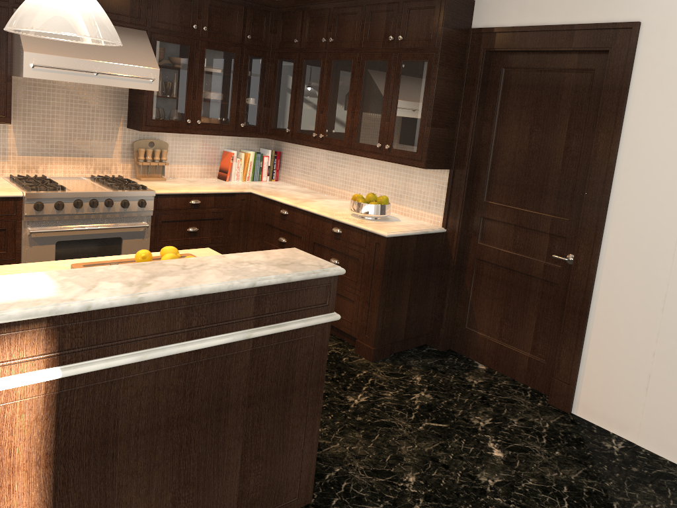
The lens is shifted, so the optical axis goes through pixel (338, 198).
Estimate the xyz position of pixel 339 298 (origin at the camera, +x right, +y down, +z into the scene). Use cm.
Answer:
(1, 73, 429)

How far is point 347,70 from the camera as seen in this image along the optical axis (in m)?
4.62

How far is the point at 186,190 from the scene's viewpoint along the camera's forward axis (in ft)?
15.5

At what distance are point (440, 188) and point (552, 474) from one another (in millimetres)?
2038

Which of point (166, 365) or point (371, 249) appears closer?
point (166, 365)

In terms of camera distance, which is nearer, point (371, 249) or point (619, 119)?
point (619, 119)

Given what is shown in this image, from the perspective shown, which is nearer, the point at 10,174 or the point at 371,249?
the point at 371,249

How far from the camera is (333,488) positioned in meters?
2.64

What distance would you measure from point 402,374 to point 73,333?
264cm

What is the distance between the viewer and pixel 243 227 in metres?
5.15

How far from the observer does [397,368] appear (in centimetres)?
395

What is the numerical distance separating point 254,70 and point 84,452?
13.3ft

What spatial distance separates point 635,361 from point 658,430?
1.22 feet

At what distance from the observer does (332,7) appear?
4.73 m

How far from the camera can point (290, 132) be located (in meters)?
5.20

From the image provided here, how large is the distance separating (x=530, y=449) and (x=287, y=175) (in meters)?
3.41

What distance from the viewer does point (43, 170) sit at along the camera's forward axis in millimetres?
4571

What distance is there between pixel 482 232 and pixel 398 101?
111 centimetres

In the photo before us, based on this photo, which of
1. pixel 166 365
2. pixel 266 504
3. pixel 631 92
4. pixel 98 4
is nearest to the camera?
pixel 98 4

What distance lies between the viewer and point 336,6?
469 cm

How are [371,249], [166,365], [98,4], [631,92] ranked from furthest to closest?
[371,249] > [631,92] > [166,365] > [98,4]

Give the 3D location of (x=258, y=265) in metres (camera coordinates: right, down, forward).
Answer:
(-0.29, 0.24, 2.14)

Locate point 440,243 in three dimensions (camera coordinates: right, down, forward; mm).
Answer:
(751, 330, 4289)
